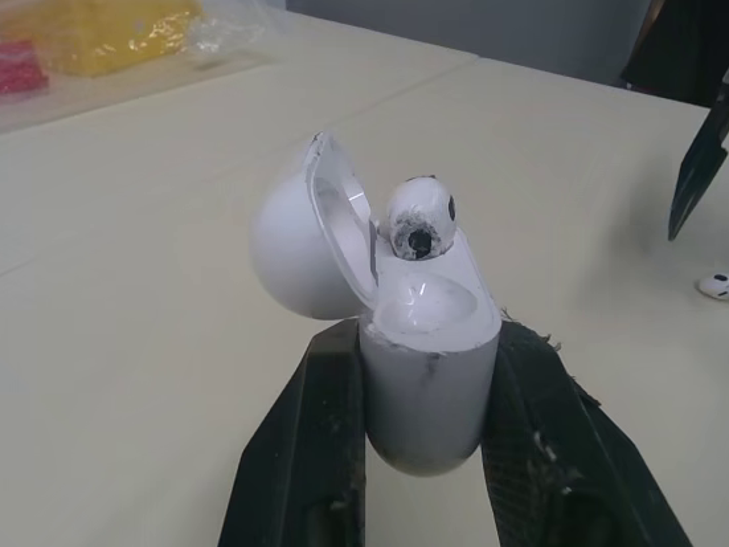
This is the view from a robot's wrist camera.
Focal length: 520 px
How far does the spot at (41, 107) lie from the point of view of this shot? No need to be exact.
16 in
How far is the spot at (601, 12) from me, looking through this camera? No need to be exact.
34 in
The spot at (549, 350) and the spot at (601, 12): distance? No need to be exact.
39 in
Next: the spot at (77, 113) or the spot at (524, 329), which is closer to the camera?
The spot at (524, 329)
Give the depth of the spot at (290, 201) relative to the camera. No need to be exact.
3 in
Say how far the spot at (524, 329) is from the spot at (41, 107). No need to be exact.
18 in
Estimate the distance that separates the spot at (77, 113) and the spot at (363, 323). No need to be exact.
16 in
depth of the spot at (549, 350)
No need to be exact.
3 in
